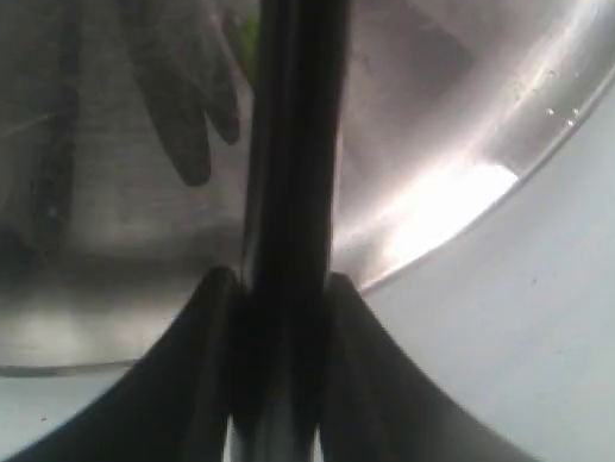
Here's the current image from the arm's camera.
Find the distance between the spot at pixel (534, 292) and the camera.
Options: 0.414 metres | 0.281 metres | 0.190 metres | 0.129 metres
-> 0.190 metres
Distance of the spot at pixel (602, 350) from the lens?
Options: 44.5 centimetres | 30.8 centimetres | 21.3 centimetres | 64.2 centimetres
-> 21.3 centimetres
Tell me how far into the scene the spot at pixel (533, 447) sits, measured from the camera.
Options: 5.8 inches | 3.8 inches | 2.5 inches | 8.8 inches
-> 8.8 inches
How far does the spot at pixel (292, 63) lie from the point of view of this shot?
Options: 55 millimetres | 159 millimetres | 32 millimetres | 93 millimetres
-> 93 millimetres
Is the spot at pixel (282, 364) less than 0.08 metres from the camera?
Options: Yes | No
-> No
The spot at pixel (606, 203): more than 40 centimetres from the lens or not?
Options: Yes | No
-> No
